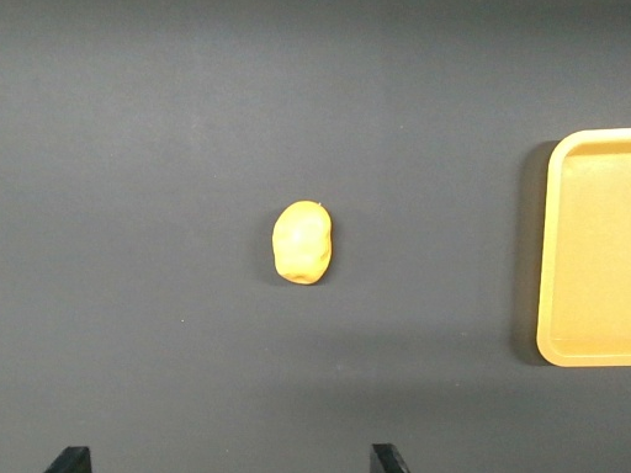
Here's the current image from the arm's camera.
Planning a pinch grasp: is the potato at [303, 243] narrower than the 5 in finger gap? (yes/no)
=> Yes.
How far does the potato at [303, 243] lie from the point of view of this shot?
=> It's 52.6 cm away.
